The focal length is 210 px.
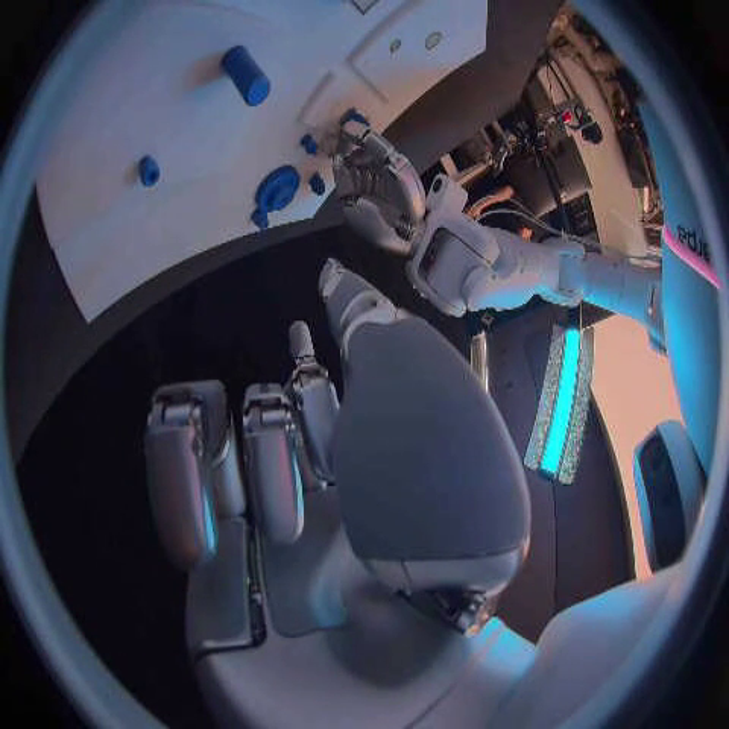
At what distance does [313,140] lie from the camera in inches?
6.87

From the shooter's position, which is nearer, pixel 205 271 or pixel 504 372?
pixel 205 271

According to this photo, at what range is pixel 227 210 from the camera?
18.0 centimetres

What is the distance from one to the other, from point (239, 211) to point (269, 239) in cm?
14.3

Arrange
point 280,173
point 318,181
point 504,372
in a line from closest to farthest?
point 280,173, point 318,181, point 504,372

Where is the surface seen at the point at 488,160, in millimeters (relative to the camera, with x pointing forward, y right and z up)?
(971, 894, 1128)

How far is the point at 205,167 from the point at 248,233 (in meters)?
0.15

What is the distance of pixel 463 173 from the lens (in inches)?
44.28

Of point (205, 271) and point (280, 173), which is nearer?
point (280, 173)

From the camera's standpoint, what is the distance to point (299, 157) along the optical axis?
0.634 ft

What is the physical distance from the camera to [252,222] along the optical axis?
0.24 metres

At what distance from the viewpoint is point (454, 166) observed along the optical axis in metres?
1.15

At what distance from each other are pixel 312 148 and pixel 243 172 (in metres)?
0.08

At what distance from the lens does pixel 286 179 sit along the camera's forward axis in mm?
199

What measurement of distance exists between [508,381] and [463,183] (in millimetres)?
1574

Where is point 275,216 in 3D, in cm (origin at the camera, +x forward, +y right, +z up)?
(27.5, -13.1, 18.7)

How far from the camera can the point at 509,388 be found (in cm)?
174.2

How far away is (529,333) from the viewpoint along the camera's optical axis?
183.4cm

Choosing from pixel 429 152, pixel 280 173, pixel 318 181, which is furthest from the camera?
pixel 429 152

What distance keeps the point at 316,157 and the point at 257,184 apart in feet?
0.28

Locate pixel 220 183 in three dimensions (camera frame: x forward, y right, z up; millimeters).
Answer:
(141, -133, 140)

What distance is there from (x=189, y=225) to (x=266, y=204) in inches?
3.88
